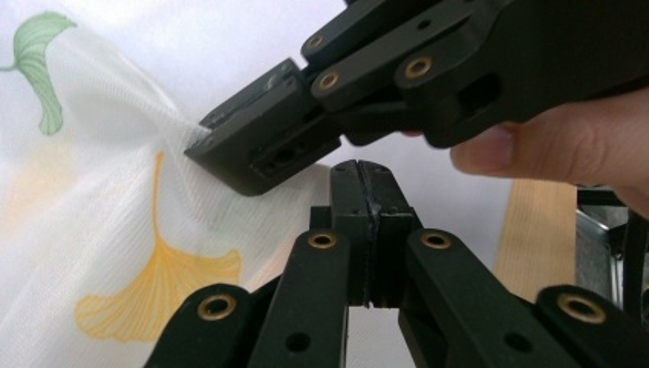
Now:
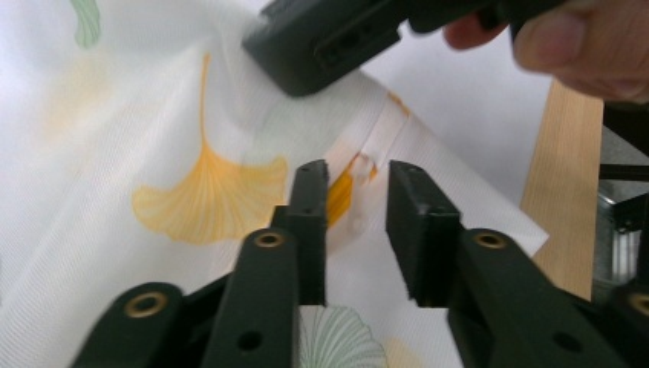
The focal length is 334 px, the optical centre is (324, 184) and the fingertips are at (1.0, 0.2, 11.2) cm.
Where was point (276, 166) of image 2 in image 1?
[230, 257]
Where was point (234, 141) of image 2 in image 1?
[188, 233]
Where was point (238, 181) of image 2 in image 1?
[193, 271]
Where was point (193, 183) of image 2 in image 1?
[147, 278]
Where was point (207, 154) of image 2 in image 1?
[161, 246]
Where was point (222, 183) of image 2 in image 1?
[178, 274]
